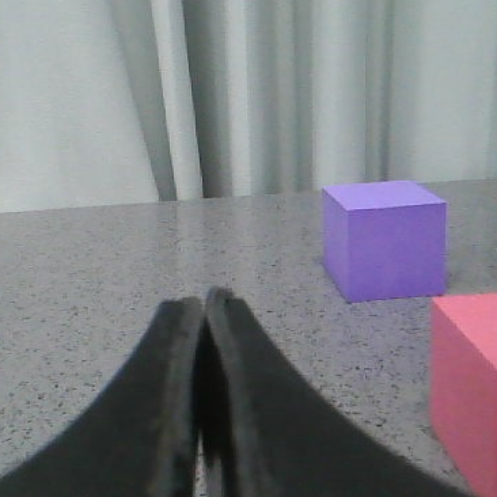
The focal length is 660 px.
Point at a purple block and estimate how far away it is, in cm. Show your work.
Location: (384, 228)
Opposite edges: (325, 241), (446, 241)
Size in pixels = 446 - 325 = 121 px
True size ≈ 7.7 cm
Depth = focal length · true size / size in pixels = 660 · 7.7 / 121 = 42.0 cm
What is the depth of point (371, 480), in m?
0.063
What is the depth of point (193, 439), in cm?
9.3
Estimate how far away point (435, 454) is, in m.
0.269
